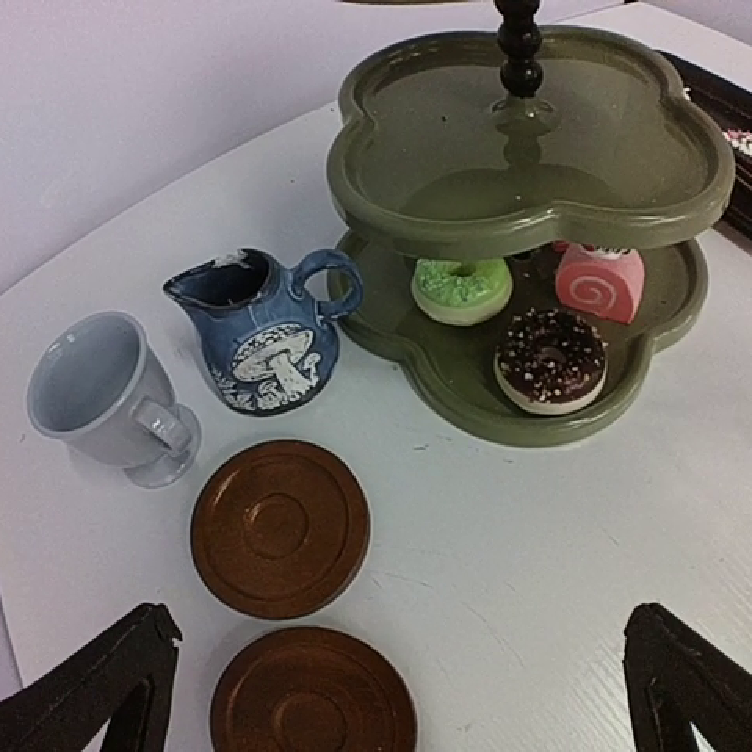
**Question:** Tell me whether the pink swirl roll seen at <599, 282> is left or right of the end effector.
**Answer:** right

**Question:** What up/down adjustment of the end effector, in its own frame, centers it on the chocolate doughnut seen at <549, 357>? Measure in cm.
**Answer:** down 3.6

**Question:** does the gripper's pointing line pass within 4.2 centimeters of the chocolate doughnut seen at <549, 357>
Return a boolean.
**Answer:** False

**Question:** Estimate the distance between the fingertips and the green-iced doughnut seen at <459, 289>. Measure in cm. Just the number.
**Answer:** 26.8

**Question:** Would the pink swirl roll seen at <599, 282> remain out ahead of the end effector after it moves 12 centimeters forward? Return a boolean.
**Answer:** True

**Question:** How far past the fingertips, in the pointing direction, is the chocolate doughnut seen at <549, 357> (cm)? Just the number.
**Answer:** 21.3

